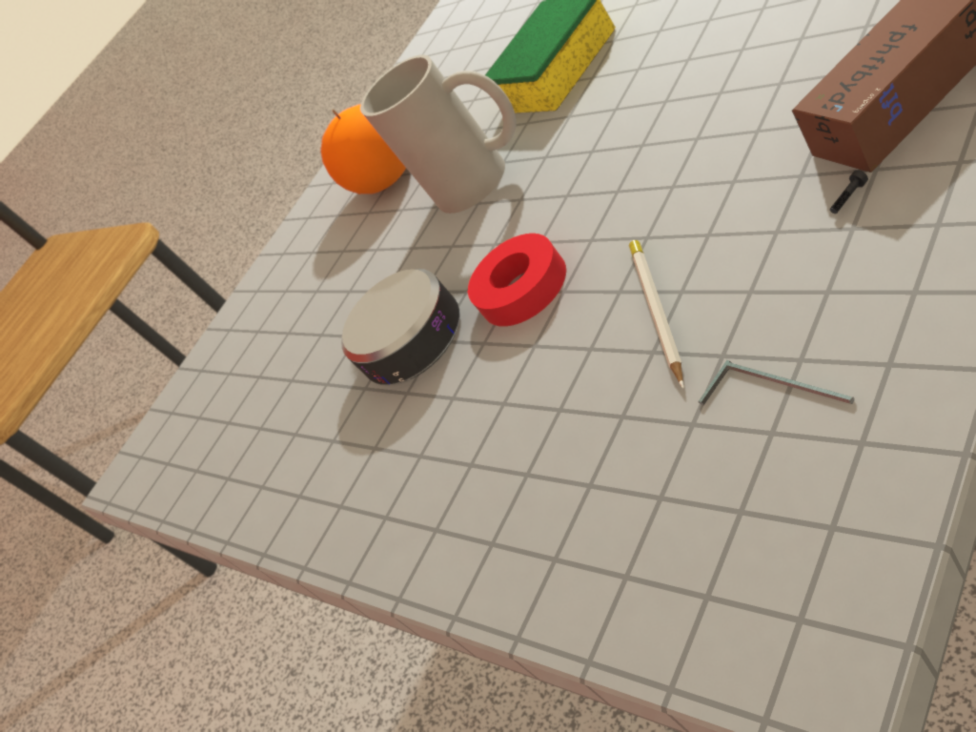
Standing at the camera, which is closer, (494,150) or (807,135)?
(807,135)

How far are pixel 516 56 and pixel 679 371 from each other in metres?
0.390

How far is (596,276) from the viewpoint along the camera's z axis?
0.642 meters

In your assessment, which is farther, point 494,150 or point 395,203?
point 395,203

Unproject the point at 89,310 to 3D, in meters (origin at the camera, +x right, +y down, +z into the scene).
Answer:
(-0.624, -0.087, 1.533)

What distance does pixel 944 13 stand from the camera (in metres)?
0.553

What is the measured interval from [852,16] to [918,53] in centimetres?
13.5

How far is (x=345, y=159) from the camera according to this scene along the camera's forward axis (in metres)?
0.840

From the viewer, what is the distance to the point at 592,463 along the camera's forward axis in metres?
0.542

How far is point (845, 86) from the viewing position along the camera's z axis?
1.840 feet

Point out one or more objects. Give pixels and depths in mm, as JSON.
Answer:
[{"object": "pencil", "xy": [657, 311], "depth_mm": 579}, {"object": "can", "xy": [400, 327], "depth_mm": 667}]

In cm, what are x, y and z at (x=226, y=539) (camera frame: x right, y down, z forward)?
(-18.4, 12.2, 68.8)

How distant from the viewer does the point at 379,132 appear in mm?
751

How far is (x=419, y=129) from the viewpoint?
0.735 m

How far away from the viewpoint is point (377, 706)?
132.7cm

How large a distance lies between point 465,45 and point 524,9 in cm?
6.9

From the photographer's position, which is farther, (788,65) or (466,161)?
(466,161)

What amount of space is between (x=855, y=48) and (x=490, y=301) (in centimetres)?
27.1
